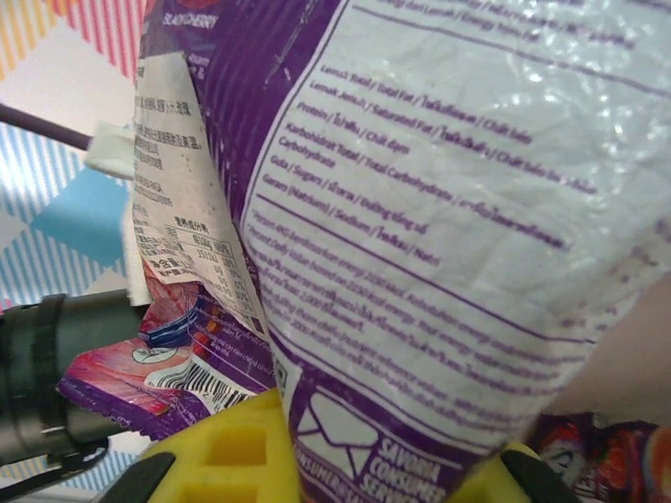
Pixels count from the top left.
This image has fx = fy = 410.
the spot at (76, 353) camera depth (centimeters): 14
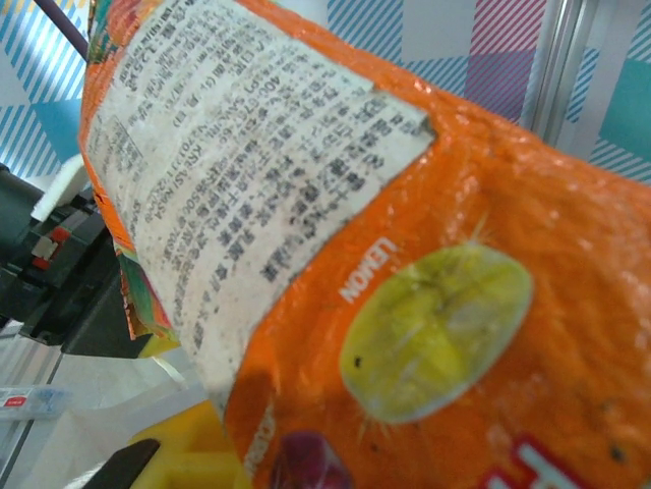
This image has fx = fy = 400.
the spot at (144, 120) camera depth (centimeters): 7
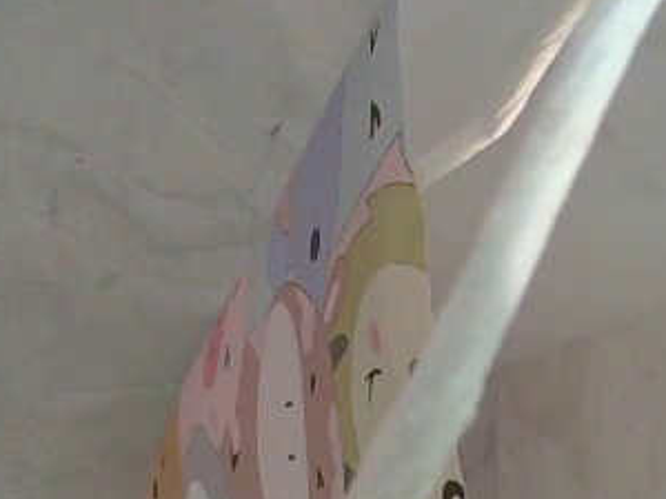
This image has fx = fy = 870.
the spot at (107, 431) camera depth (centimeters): 35
